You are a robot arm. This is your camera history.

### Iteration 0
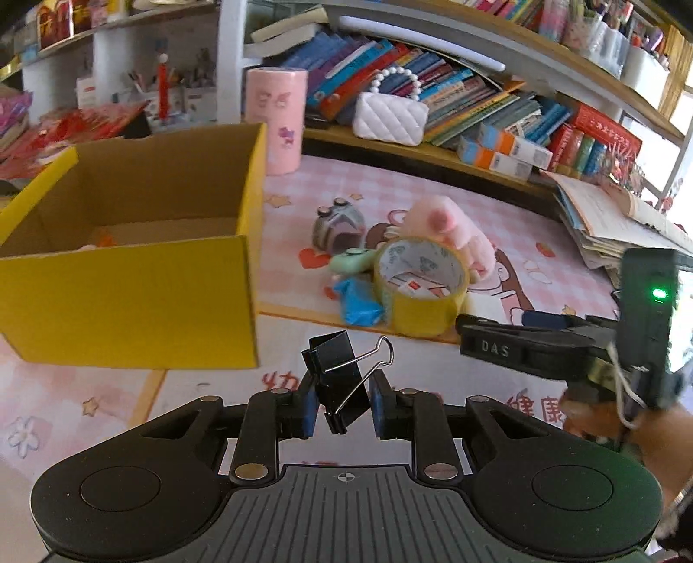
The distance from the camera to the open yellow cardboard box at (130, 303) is 161 mm.
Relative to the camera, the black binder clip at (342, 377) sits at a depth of 126 mm.
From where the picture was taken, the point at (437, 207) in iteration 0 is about 294 mm away.

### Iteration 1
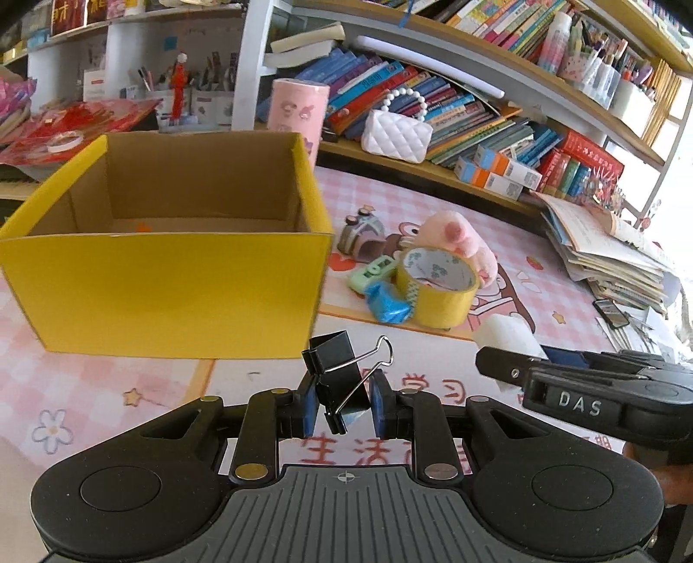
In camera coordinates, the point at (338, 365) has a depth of 126 mm.
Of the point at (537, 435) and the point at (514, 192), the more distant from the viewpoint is the point at (514, 192).
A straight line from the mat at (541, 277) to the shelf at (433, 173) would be 280 mm long.

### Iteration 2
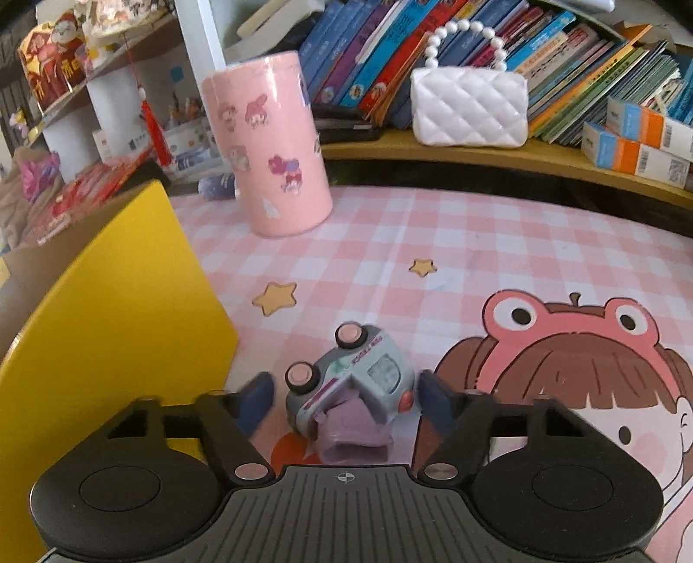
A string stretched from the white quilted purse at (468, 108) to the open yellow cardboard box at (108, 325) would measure 331 mm.

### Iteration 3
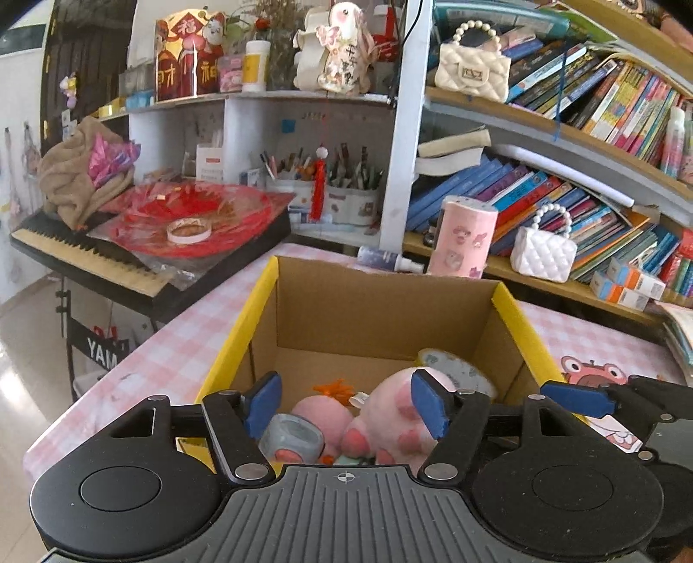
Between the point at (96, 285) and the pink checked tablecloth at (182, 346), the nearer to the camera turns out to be the pink checked tablecloth at (182, 346).
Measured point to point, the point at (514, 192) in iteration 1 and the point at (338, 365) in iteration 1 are 633 mm apart.
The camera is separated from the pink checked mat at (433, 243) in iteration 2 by 249 mm.
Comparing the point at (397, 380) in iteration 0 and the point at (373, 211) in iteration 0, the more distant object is the point at (373, 211) in iteration 0.
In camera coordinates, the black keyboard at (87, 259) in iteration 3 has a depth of 475 mm.
